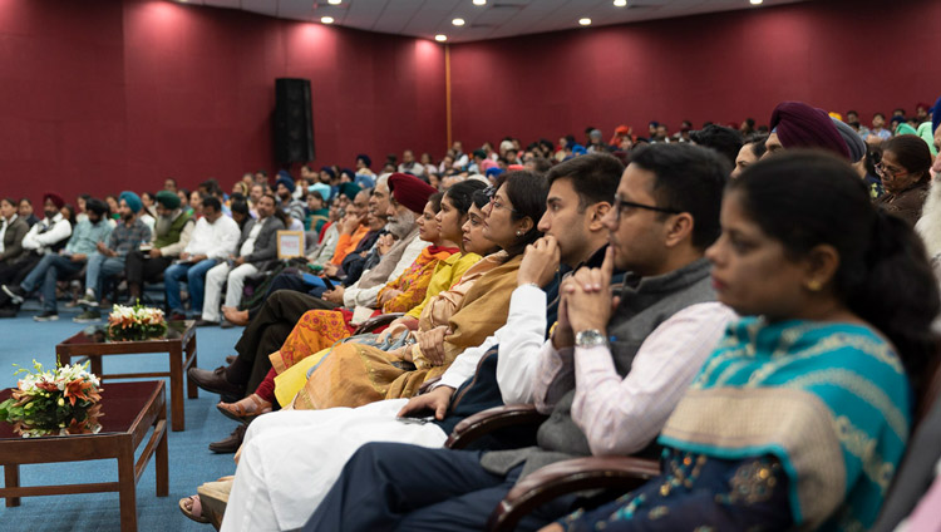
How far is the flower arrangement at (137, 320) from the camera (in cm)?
439.5
